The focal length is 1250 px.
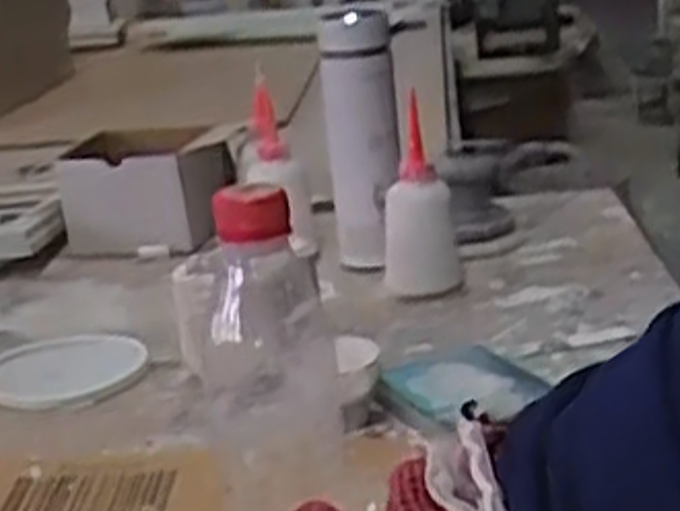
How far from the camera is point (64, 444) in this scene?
33.29 inches

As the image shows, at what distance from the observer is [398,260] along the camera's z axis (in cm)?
104.3

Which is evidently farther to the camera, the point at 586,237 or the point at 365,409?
the point at 586,237

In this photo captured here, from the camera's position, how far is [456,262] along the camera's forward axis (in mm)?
1084

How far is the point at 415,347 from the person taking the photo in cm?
95.0

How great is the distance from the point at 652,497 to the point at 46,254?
1029 millimetres

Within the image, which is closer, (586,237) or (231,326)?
(231,326)

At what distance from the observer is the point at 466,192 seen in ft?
3.704

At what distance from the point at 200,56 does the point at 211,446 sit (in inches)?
84.39

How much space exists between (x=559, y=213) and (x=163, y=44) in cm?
162.1

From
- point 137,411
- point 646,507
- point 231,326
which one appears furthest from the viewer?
point 137,411

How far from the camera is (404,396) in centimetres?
83.2

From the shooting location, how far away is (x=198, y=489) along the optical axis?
2.411 ft

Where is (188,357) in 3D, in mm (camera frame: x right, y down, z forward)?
(-114, 77, 943)

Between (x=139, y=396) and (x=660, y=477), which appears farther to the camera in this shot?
(x=139, y=396)

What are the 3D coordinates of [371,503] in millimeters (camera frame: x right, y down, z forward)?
(18, 141, 702)

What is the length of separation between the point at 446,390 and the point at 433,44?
1908mm

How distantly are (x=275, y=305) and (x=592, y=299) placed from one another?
54.6cm

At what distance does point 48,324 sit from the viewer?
105.8 cm

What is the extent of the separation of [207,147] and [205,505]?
556mm

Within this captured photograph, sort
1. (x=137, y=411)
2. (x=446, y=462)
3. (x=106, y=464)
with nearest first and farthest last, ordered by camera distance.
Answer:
(x=446, y=462)
(x=106, y=464)
(x=137, y=411)

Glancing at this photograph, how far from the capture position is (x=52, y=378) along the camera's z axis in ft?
3.091

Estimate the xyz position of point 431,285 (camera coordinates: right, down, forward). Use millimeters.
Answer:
(78, 25, 1064)
